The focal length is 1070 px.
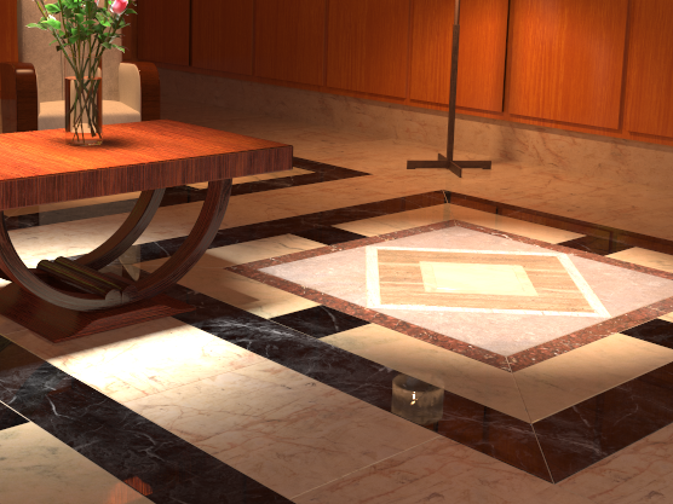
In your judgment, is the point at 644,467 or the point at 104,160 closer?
the point at 644,467

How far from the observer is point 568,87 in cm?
610

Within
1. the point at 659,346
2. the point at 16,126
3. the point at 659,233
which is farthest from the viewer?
the point at 16,126

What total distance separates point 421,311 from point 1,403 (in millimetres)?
1434

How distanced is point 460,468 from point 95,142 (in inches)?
64.2

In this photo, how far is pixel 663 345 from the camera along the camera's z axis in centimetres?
339

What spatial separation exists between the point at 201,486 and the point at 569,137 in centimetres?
432

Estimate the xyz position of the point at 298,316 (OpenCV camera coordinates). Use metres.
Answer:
(-0.12, 0.21, 3.54)

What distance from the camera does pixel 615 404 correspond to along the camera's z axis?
115 inches

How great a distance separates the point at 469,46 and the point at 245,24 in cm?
220

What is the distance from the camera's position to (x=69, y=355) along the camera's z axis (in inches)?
123

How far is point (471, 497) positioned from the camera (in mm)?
2396

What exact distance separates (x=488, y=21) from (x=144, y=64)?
2.16 metres

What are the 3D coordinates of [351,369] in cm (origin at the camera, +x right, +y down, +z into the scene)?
(4, 33, 310)

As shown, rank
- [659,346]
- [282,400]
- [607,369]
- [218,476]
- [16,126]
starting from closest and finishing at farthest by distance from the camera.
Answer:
[218,476] < [282,400] < [607,369] < [659,346] < [16,126]

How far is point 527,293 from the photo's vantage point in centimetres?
387

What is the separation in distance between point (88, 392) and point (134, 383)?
0.42 ft

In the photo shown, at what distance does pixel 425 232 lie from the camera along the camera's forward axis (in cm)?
469

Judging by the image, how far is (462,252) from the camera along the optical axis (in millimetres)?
4396

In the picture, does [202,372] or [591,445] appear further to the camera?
[202,372]

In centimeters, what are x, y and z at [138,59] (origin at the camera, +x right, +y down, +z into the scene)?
(-173, -168, 922)

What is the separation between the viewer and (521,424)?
2.77 meters

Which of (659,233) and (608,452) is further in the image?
(659,233)
